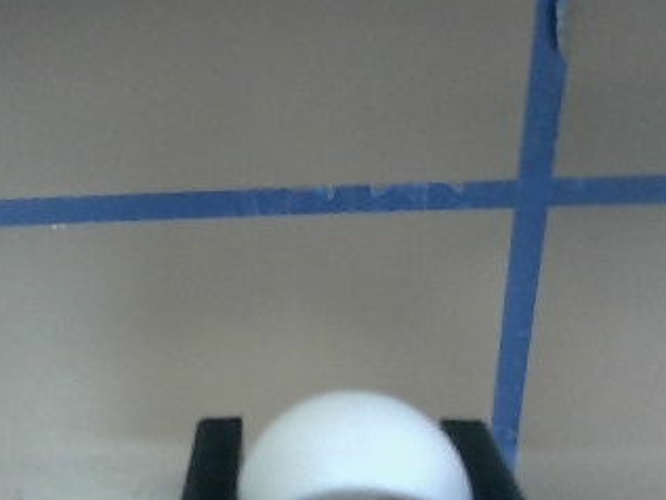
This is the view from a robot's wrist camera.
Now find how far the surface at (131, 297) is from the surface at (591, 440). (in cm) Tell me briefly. I get 16.1 cm.
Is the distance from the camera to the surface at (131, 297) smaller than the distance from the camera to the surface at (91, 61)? no
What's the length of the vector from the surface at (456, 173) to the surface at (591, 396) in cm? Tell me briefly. Roughly 9.6 cm in a straight line.
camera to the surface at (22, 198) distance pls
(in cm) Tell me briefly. About 28.0 cm.
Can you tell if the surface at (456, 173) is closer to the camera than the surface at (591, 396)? yes
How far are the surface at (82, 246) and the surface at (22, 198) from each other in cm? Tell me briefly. roughly 2.3 cm
